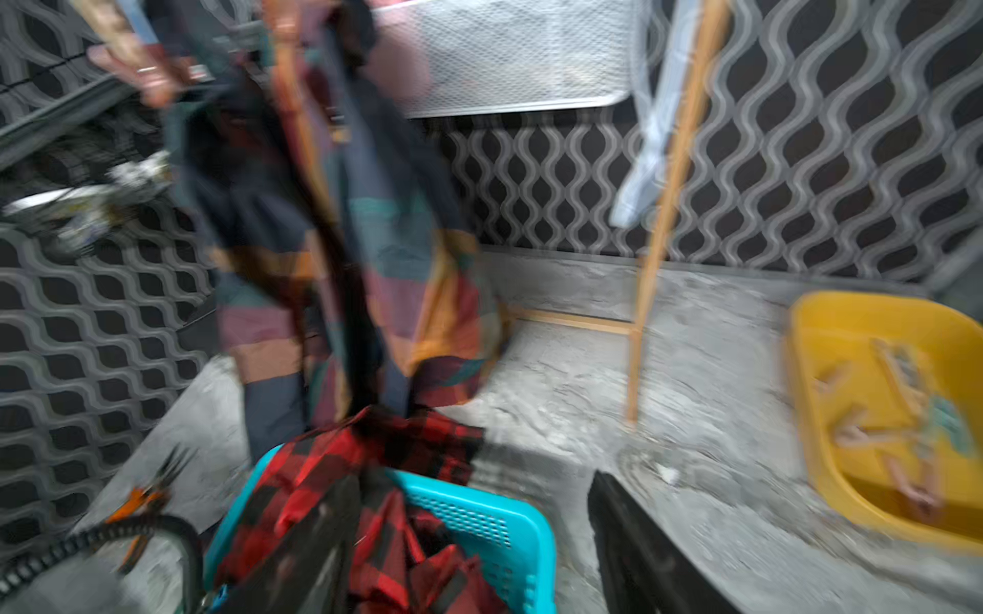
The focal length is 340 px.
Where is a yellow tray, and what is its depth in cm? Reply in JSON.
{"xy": [876, 415], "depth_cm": 39.2}
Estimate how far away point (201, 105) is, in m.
0.298
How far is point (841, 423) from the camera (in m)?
0.394
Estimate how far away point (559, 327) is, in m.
0.558
